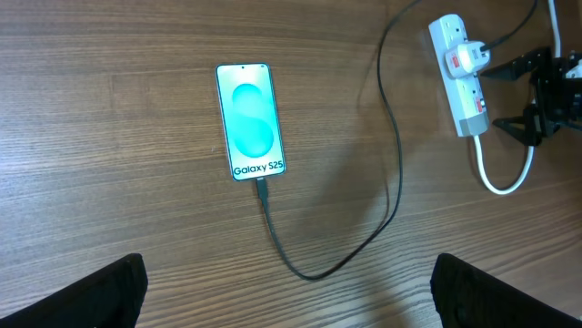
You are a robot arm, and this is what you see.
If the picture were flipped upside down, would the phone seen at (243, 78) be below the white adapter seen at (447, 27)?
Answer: No
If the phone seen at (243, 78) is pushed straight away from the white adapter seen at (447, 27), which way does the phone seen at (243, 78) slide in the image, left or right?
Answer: Left
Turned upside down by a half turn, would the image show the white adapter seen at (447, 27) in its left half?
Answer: Yes
